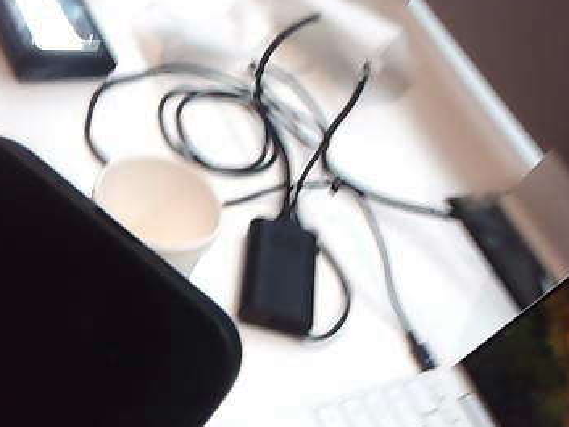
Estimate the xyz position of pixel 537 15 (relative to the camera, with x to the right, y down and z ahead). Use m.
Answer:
(0.245, -0.191, 0.718)

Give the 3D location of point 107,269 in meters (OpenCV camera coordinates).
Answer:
(-0.037, 0.012, 0.153)

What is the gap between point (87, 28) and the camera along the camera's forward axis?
62.9 cm

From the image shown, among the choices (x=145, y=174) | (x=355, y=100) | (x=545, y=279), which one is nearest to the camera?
(x=145, y=174)

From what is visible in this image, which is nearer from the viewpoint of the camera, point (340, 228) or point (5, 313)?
point (5, 313)

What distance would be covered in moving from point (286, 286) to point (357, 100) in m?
0.278

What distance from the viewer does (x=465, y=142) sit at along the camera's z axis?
74.7 centimetres

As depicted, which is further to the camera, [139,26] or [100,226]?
[139,26]

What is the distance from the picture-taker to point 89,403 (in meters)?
0.157

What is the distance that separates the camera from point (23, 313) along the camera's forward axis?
6.20 inches

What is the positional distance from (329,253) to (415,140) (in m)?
0.200

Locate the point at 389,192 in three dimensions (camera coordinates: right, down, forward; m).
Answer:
(0.094, -0.019, 0.655)

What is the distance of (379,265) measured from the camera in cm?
58.5

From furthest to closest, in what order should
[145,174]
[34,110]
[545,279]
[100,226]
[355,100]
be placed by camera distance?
[355,100] → [545,279] → [34,110] → [145,174] → [100,226]

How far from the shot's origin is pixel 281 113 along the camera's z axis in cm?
67.4

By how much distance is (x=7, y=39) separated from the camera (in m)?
0.595

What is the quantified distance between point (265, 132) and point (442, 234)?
0.587ft

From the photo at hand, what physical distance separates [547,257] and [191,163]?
33.3 cm

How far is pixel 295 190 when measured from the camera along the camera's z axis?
0.602 m

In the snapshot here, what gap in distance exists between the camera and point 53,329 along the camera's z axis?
0.157 meters

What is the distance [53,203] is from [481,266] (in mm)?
521

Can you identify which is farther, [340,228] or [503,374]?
[340,228]

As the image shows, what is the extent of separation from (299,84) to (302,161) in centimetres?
11.2
